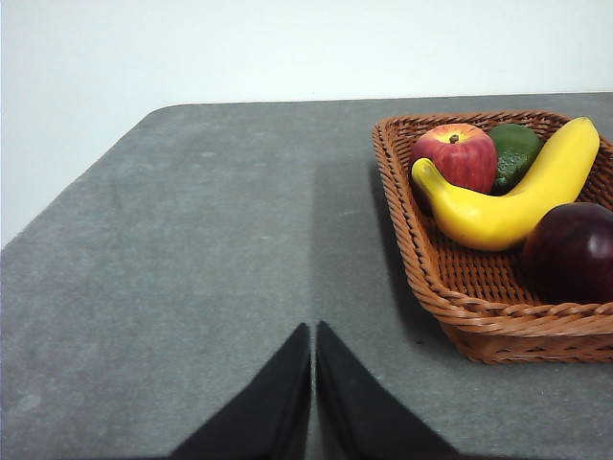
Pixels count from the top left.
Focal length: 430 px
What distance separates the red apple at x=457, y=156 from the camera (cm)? Estimated at 33.1 centimeters.
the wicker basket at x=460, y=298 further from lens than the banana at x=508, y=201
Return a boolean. False
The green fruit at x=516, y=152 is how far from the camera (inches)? The green fruit at x=516, y=152 sits about 14.4 inches away.
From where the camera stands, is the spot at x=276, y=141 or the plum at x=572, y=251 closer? The plum at x=572, y=251 is nearer the lens.
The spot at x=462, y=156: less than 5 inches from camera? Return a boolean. False
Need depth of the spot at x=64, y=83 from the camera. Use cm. Around 68.8 centimeters.
